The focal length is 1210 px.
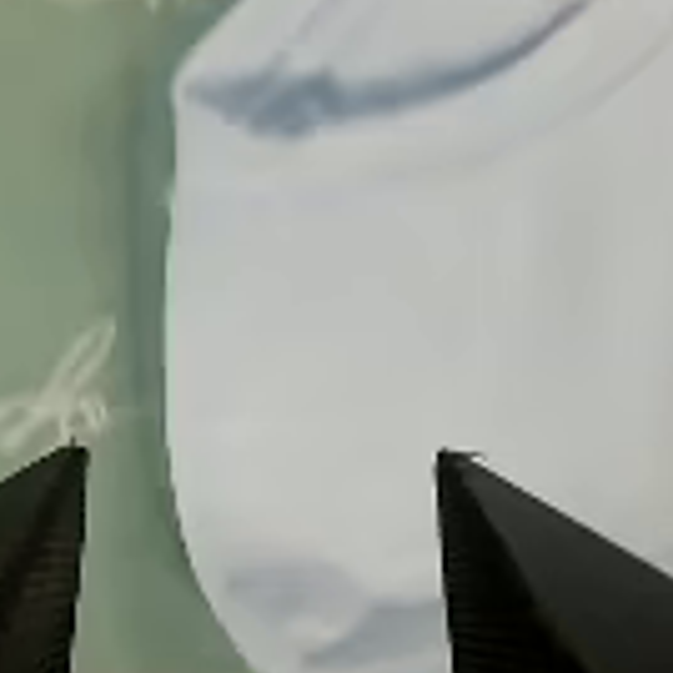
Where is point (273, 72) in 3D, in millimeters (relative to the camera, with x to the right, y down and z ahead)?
(-14, -60, 272)

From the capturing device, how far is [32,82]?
257 millimetres

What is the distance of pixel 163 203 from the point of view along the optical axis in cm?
28.0

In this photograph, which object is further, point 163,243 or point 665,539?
point 665,539

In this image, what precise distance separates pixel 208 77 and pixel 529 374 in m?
0.138

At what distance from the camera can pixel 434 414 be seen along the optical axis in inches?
13.67

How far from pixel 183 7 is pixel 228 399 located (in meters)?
0.107

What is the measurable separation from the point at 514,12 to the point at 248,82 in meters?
0.066

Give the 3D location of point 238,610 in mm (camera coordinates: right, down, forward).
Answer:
(-29, 81, 359)

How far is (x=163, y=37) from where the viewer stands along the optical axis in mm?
259

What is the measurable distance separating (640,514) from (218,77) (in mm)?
218

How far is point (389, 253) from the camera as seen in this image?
314mm

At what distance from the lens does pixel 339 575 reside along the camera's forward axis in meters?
0.366

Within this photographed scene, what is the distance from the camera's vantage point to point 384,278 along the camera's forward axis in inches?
12.50

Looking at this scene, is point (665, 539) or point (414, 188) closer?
point (414, 188)

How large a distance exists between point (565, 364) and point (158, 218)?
13.5cm

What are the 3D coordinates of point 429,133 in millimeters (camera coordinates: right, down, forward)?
(23, -50, 297)

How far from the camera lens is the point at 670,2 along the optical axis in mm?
302

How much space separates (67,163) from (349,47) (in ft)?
0.228

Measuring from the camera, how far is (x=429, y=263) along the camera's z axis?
0.320 meters
